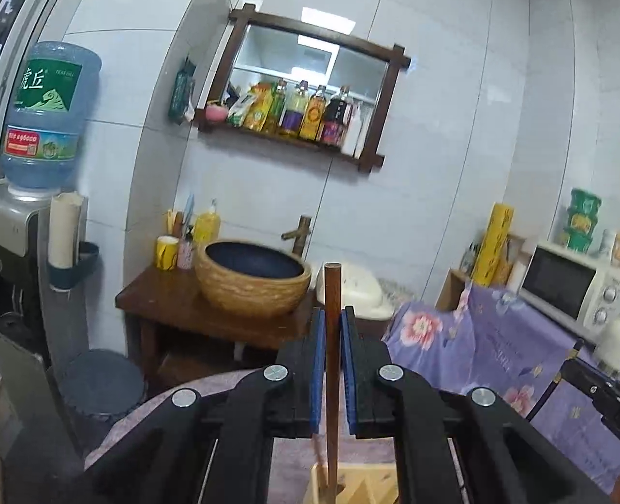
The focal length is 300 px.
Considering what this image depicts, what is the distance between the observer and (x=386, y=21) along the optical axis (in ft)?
3.247

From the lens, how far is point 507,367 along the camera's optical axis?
0.801 metres

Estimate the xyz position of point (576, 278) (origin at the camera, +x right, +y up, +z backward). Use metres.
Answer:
(0.885, -0.101, -0.690)

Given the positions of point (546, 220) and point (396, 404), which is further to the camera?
point (546, 220)

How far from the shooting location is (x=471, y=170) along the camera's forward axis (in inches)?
47.76

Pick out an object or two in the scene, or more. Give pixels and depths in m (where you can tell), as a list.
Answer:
- brown chopstick [332,380]
- table [285,462]: 0.411 m

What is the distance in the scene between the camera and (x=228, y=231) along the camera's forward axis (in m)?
1.193

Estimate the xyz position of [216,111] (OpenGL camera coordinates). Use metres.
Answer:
(-0.351, 0.510, -0.968)

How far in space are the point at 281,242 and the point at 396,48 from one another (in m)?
0.971

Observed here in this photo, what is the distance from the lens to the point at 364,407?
6.9cm

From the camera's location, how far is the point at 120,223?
0.747 metres

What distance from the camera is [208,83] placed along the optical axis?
3.296 ft

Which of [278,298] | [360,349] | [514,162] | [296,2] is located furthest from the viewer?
[514,162]

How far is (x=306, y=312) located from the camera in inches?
39.08

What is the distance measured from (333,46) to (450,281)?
1.205m

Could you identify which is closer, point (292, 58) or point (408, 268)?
point (292, 58)

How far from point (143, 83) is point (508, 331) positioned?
4.693 feet

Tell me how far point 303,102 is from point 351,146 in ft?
0.819
